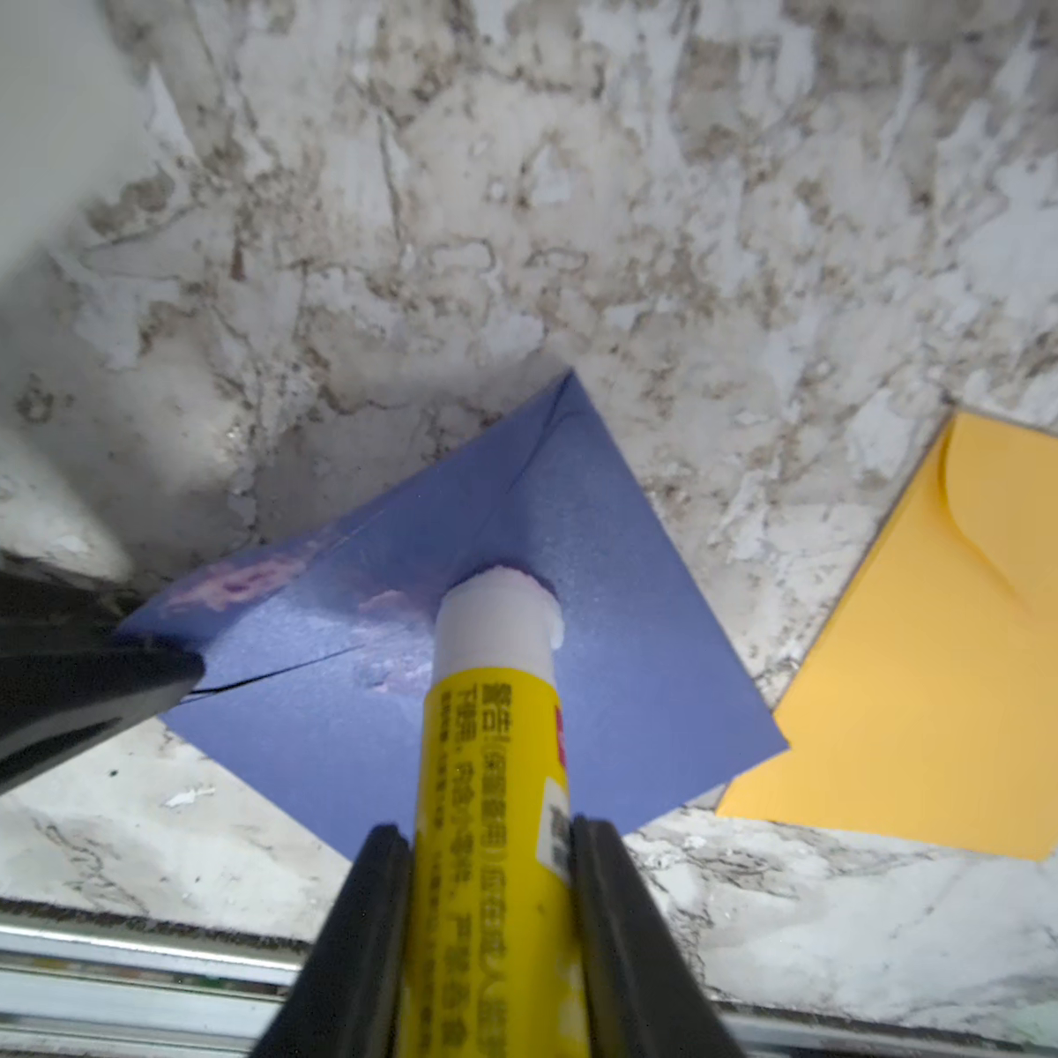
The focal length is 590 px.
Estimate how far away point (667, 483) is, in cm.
11.7
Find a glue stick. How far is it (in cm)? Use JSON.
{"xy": [492, 964], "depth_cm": 6.1}
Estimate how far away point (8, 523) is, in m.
0.111
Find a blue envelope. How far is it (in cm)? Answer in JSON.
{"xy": [304, 619], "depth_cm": 12.0}
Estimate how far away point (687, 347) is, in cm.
10.6
